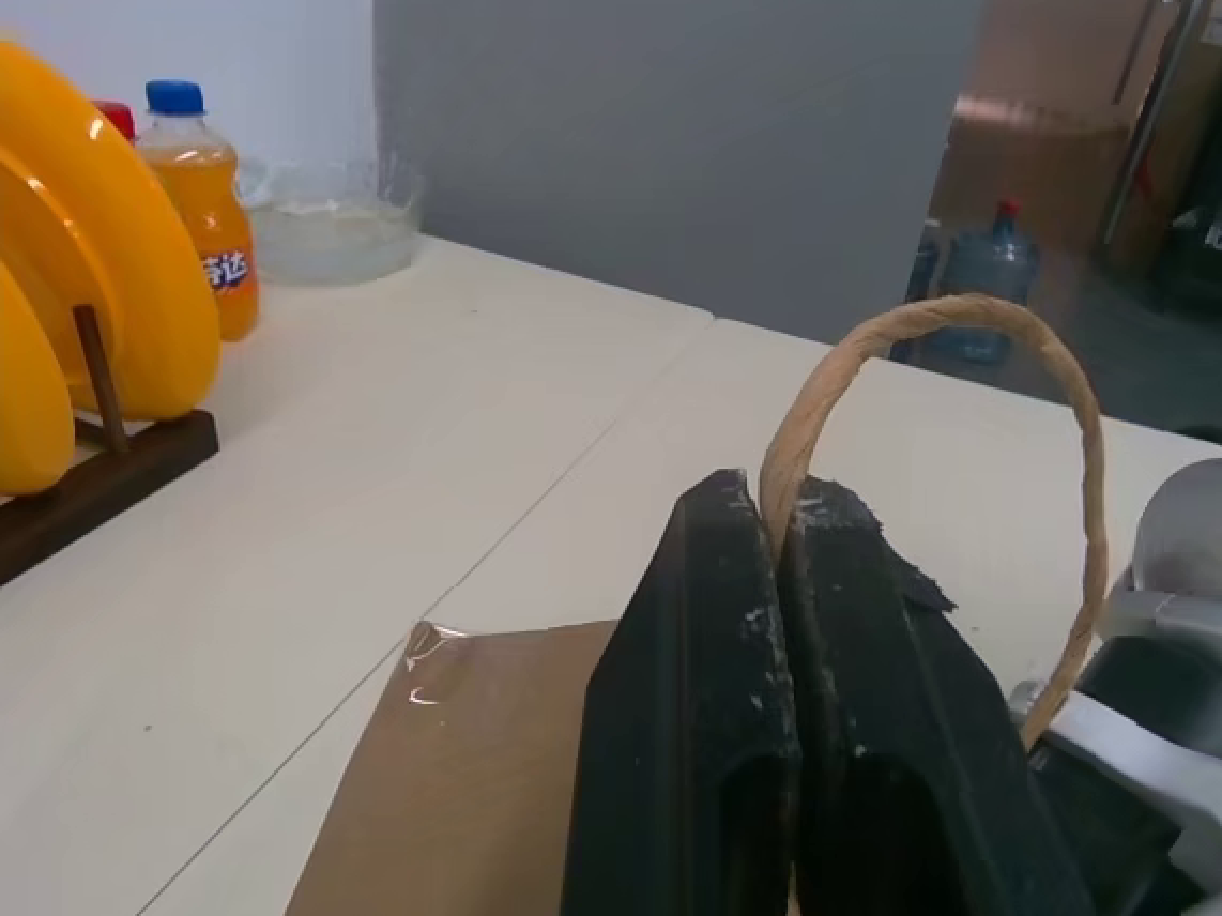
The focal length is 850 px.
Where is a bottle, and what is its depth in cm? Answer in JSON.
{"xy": [193, 159], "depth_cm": 47.4}
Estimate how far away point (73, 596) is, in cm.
35.1
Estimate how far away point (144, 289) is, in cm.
35.2
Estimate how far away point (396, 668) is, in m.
0.338
